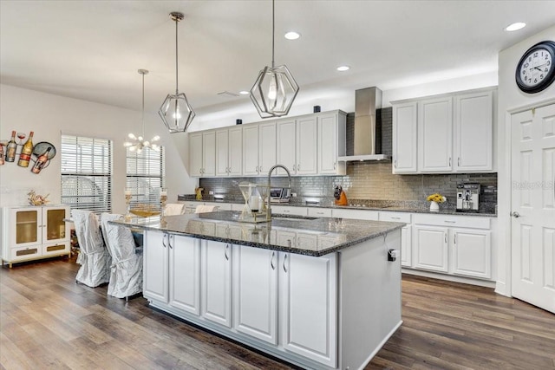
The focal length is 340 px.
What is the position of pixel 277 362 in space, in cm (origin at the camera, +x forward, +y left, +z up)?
(233, 0, -123)

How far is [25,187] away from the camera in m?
5.34

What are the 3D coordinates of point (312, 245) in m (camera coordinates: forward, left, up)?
(1.97, -0.21, -0.35)

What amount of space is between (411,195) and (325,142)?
1.58 m

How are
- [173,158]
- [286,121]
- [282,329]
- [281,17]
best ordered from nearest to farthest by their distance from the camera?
[282,329] < [281,17] < [286,121] < [173,158]

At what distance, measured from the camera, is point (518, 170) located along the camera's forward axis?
143 inches

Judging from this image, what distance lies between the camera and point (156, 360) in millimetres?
2352

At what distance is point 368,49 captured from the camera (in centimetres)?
376

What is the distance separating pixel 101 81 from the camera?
4.87 meters

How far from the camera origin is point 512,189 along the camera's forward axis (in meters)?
3.71

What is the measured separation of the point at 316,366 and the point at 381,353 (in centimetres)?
59

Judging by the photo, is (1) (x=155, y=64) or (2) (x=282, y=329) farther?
(1) (x=155, y=64)

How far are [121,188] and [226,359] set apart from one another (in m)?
5.09

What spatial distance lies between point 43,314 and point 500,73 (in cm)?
540

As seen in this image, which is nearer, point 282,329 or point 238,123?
point 282,329

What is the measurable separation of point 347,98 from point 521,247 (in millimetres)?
3351

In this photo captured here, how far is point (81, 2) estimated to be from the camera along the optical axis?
9.21ft

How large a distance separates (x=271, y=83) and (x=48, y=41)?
2782mm

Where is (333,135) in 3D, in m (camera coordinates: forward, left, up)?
(5.50, -0.91, 0.81)

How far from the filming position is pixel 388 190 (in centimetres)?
531

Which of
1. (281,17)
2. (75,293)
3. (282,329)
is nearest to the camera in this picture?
(282,329)

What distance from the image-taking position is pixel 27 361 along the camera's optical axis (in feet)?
7.66
